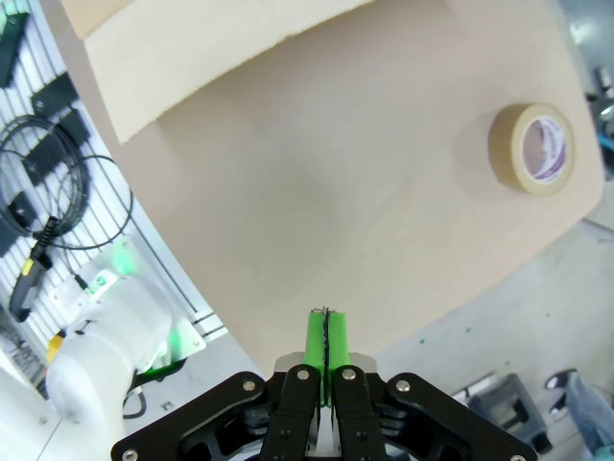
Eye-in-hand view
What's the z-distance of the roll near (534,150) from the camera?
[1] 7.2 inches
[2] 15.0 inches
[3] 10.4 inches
[2] 15.0 inches
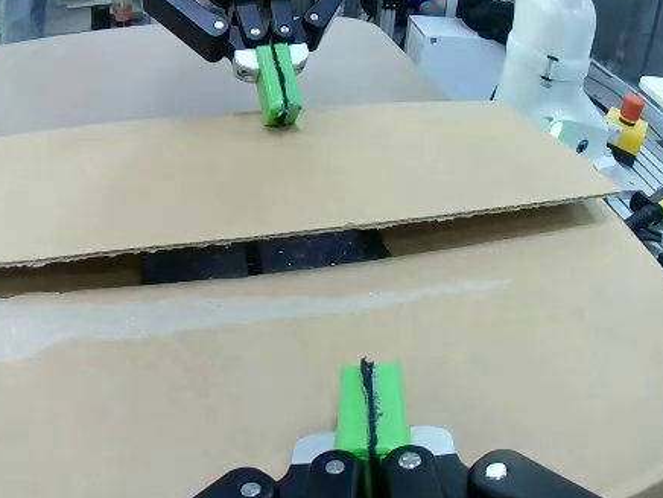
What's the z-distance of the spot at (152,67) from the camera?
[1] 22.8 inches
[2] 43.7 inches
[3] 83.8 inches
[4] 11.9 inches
[1] 22.8 inches
